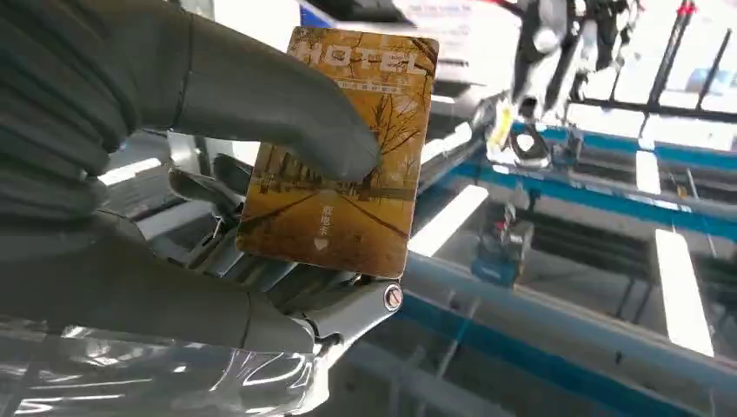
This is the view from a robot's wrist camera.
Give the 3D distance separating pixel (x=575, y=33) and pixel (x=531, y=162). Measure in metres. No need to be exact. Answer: 0.6 m
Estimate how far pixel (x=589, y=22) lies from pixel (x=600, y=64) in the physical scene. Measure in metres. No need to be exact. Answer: 0.4 m
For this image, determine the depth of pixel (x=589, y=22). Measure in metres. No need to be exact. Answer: 3.5 m
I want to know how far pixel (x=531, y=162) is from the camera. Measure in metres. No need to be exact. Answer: 2.0 m
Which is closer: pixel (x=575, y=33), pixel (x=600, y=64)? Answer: Pixel (x=575, y=33)
